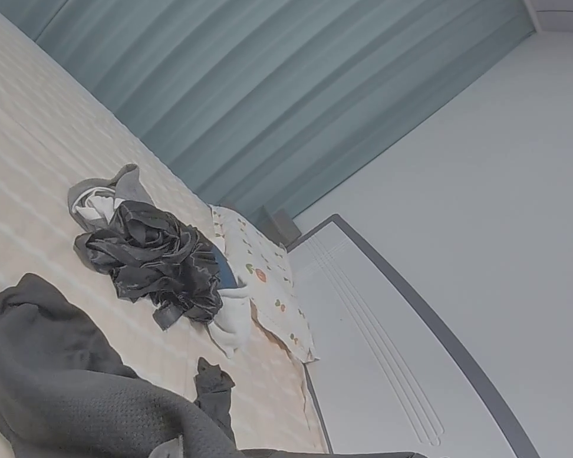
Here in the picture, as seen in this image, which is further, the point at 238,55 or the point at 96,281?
the point at 238,55

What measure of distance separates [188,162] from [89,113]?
0.75m

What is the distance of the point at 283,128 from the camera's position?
1690mm

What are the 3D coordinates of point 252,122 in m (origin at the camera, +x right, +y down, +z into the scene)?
(-0.162, -0.565, 1.631)

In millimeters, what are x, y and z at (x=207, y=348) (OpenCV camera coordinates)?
(-147, 234, 556)

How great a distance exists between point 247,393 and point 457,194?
1.12 m

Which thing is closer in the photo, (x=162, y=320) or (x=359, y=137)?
(x=162, y=320)

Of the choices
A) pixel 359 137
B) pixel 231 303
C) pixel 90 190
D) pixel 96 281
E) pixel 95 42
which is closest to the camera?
pixel 96 281

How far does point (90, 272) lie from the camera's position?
39.0cm

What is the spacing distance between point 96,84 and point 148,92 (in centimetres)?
28.0

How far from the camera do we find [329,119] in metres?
1.74

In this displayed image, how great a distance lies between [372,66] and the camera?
1674 millimetres

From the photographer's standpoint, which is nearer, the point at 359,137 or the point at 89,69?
the point at 89,69

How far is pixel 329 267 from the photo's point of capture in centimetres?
130.1

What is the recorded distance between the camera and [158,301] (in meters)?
0.50

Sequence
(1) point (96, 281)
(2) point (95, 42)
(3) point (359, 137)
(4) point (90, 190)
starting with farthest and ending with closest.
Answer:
(3) point (359, 137)
(2) point (95, 42)
(4) point (90, 190)
(1) point (96, 281)

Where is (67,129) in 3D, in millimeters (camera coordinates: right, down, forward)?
(-535, -285, 648)

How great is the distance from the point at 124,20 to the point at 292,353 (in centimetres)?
167.2

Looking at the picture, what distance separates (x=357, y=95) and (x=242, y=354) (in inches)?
61.02

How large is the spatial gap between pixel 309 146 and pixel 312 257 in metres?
0.68

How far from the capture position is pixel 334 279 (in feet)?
4.03

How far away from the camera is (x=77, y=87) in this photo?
966 millimetres

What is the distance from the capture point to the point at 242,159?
169.9cm
